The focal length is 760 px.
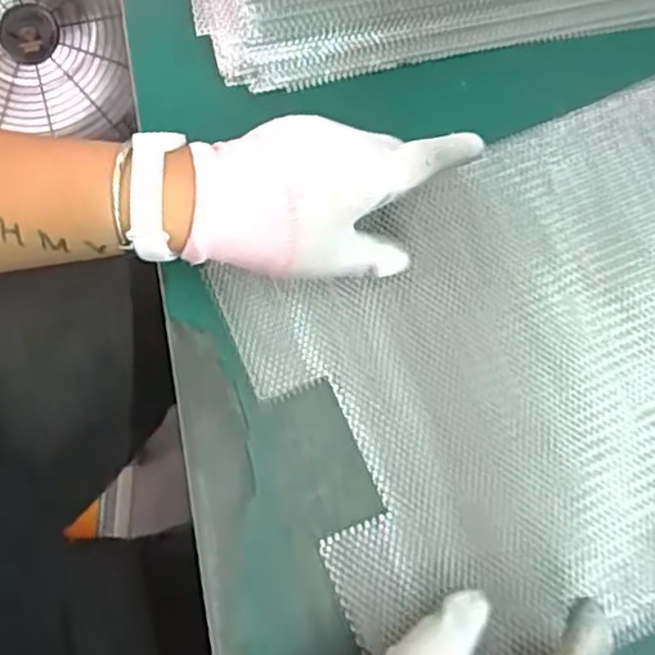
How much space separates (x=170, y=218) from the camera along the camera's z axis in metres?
0.364

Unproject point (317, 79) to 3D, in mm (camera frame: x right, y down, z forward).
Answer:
(-6, -162, 478)

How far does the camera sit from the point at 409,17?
446 millimetres

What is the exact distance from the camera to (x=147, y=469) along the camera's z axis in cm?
114.9

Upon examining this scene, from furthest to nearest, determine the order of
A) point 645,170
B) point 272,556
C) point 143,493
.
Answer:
point 143,493
point 645,170
point 272,556

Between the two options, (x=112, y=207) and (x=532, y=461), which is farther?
(x=532, y=461)

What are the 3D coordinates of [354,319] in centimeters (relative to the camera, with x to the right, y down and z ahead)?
(1.3, -0.8, 45.9)

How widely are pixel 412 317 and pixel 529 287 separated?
71 millimetres

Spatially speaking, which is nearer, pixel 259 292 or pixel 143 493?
pixel 259 292

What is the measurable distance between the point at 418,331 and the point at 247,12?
0.208 m

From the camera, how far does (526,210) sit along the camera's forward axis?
47.6 cm

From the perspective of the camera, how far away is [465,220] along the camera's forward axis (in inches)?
18.54

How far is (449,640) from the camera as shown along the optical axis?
394 millimetres

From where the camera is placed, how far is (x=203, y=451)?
432mm

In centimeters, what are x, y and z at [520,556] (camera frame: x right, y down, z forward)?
(9.1, 10.8, 44.5)

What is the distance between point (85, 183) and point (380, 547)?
0.243 m

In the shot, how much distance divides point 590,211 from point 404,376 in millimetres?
148

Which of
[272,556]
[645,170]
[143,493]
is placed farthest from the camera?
[143,493]

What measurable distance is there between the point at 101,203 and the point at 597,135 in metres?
0.299

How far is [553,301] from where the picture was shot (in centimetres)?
47.9

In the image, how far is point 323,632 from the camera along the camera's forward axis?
1.411 feet

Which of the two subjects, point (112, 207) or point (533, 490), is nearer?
point (112, 207)

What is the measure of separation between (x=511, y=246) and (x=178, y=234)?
8.20 inches
